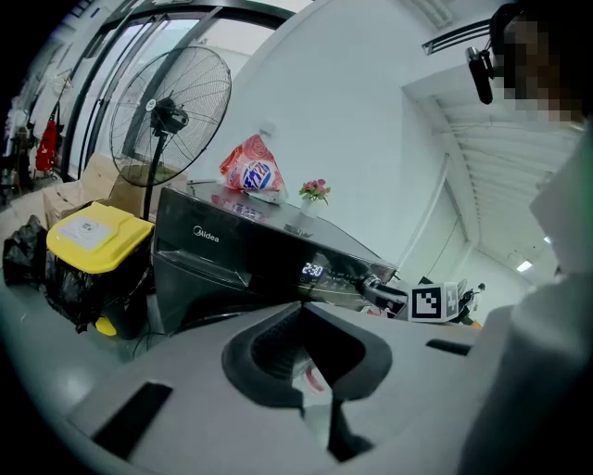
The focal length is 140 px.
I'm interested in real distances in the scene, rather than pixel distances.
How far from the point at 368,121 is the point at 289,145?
69.3 cm

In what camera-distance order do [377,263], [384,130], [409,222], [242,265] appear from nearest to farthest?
[242,265], [377,263], [384,130], [409,222]

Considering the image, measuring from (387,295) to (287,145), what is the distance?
38.20 inches

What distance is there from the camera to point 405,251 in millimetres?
1568

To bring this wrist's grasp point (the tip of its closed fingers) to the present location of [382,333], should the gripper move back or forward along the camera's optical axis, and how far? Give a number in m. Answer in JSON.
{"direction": "back", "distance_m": 0.052}

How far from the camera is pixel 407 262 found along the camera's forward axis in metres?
1.867

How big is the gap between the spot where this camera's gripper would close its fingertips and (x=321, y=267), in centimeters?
16.4

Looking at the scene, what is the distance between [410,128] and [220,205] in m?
1.761

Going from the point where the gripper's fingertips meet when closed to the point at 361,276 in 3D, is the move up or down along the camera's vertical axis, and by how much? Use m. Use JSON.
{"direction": "down", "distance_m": 0.046}

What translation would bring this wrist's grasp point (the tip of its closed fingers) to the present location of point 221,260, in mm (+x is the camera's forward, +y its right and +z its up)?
(113, -141, 9)

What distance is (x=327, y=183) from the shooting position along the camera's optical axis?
1000 millimetres

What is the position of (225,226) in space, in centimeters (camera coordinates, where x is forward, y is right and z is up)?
(20.7, -11.6, 1.3)

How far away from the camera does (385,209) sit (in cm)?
122.8

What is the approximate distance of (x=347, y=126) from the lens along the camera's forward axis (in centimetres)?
86.3

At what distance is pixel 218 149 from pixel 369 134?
44.52 inches

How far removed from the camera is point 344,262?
0.282m

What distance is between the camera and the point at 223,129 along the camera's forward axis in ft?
2.293

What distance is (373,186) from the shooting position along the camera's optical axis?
3.612 ft

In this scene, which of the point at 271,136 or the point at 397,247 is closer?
the point at 271,136

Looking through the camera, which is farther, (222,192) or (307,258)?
(222,192)

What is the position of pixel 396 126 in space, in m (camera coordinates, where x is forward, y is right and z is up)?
(0.928, 0.888, 0.989)

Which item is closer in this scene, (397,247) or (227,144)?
(227,144)

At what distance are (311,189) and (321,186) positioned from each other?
47 mm

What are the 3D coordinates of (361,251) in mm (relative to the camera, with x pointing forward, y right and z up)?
(375, 179, -48)

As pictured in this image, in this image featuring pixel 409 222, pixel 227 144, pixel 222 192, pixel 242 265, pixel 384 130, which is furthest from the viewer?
pixel 409 222

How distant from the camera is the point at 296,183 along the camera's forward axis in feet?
3.121

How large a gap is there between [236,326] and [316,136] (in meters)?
1.087
